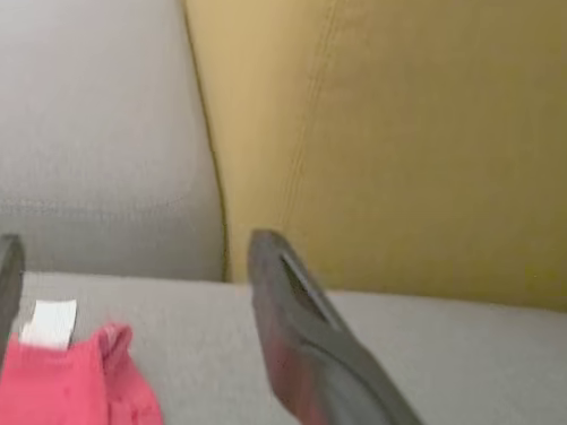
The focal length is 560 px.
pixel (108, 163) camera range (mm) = 515
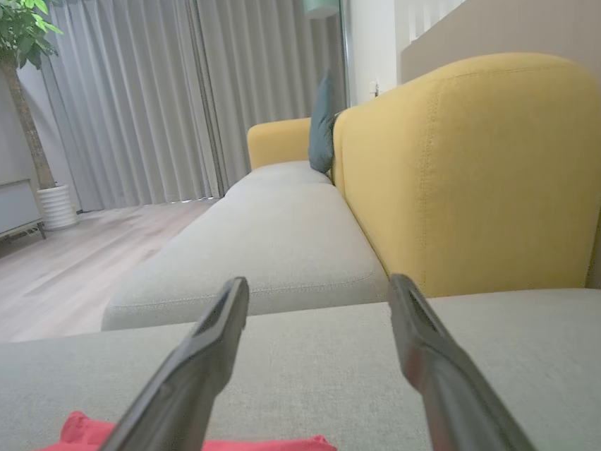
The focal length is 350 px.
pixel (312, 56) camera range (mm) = 3529
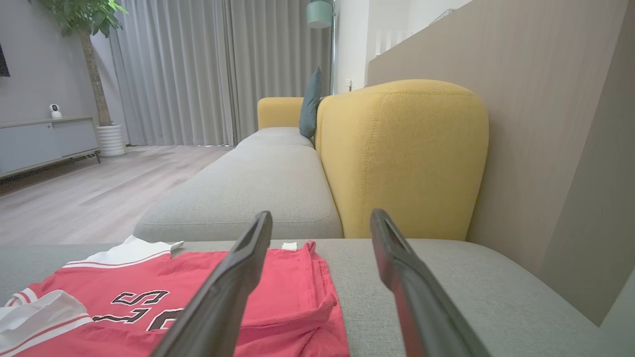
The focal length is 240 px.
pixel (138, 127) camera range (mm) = 3506
